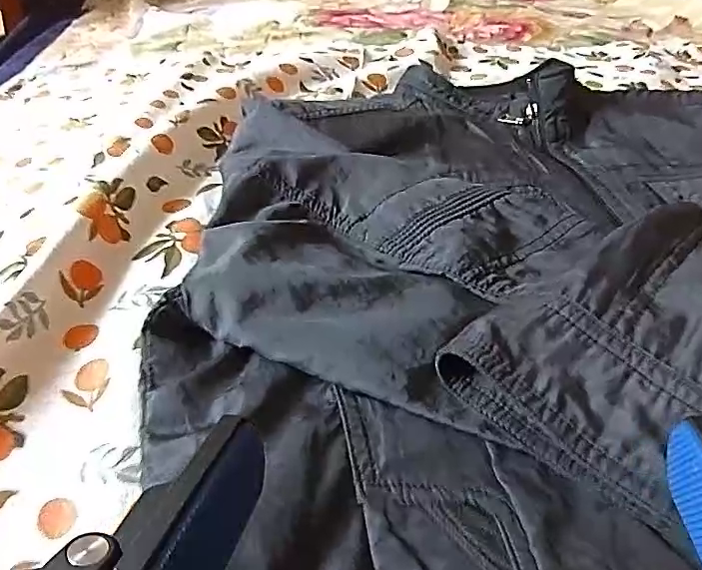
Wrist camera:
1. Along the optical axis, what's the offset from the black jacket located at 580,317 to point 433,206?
Around 11.7 centimetres
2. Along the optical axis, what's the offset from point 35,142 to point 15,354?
Around -26.8 centimetres
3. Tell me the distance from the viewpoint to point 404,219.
Around 34.1 centimetres
